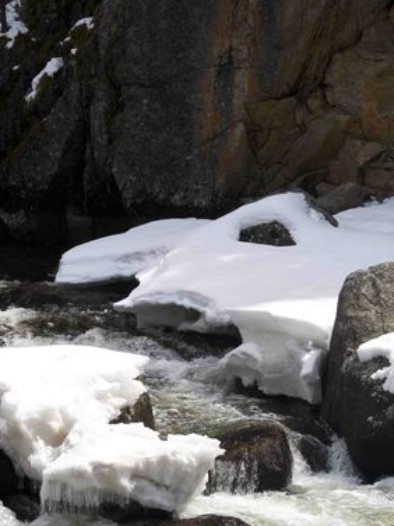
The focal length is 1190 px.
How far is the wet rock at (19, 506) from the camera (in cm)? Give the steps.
Edges: (3, 503), (39, 503)
True span ≈ 33.3 cm
Span in pixels = 39 - 3 = 36 px
Depth = focal length · true span / span in pixels = 1190 · 33.3 / 36 = 1100.8 cm
